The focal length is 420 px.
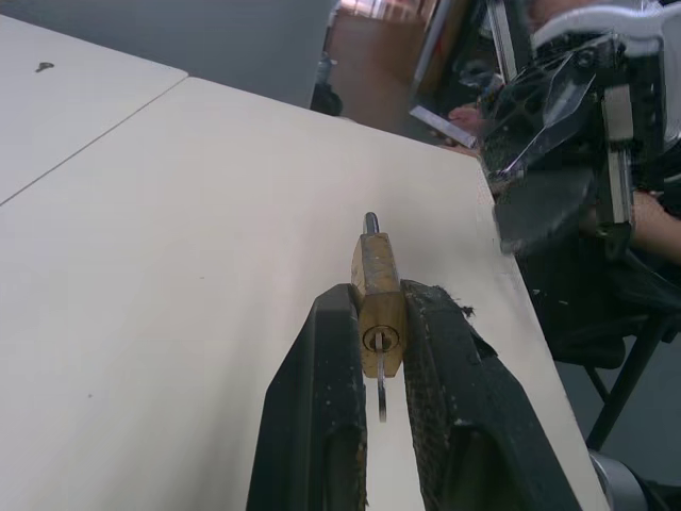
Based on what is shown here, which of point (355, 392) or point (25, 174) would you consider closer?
point (355, 392)

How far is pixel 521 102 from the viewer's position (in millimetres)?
127

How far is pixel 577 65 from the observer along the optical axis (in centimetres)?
13.9

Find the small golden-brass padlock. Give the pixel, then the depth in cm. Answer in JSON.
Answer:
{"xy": [378, 297], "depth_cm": 8.9}

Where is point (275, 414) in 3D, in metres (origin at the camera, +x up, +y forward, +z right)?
(-0.024, 0.064, -0.010)

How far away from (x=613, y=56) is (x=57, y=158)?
0.358 m

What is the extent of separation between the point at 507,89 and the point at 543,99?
12 mm

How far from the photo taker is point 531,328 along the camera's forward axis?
1.033ft

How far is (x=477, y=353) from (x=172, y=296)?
0.214 meters

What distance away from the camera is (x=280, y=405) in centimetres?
6.5

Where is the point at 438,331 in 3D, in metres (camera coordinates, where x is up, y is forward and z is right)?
(-0.013, 0.073, 0.017)

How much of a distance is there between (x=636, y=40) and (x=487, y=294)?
21.7 cm

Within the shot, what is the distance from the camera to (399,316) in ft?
0.294

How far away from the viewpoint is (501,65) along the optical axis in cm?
16.8

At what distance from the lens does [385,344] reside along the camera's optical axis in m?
0.091

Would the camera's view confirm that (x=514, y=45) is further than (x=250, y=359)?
No

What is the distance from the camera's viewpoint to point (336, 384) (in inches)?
2.49

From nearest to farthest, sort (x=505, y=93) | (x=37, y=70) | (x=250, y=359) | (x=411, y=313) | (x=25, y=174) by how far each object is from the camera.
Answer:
(x=411, y=313)
(x=505, y=93)
(x=250, y=359)
(x=25, y=174)
(x=37, y=70)
